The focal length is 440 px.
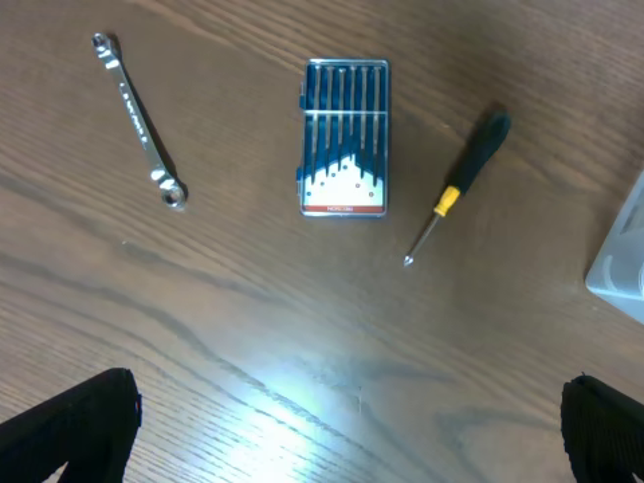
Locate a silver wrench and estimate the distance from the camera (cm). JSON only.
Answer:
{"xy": [140, 121], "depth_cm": 38.0}

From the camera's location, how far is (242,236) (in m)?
0.369

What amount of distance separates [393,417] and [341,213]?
170 mm

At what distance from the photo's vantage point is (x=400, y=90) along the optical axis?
1.217ft

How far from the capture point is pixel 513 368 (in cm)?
34.0

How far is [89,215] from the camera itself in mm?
381

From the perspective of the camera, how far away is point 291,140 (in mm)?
374

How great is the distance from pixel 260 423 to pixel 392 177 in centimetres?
22.7

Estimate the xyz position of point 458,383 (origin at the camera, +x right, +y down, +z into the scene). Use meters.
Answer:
(0.110, 0.114, 0.343)

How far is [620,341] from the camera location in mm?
335

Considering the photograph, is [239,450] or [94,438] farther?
[239,450]

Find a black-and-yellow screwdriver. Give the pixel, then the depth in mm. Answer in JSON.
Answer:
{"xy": [459, 181], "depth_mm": 354}

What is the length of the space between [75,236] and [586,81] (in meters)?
0.457

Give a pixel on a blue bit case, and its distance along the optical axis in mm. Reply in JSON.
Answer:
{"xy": [348, 137], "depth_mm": 363}

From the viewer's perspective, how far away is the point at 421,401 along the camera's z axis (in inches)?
13.53

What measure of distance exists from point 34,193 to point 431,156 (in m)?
0.340

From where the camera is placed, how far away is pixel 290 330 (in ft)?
1.174

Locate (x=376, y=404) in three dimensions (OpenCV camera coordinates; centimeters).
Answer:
(4.4, 13.1, 34.7)

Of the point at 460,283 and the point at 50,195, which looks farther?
the point at 50,195

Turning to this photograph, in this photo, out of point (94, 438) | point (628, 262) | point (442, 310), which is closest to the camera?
point (94, 438)
